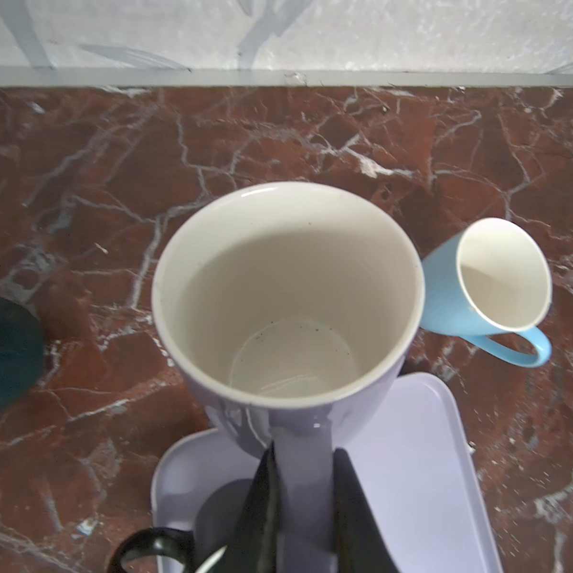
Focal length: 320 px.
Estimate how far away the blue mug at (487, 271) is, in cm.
28.6
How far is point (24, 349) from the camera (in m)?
0.209
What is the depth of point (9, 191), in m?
0.277
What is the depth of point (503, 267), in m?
0.277
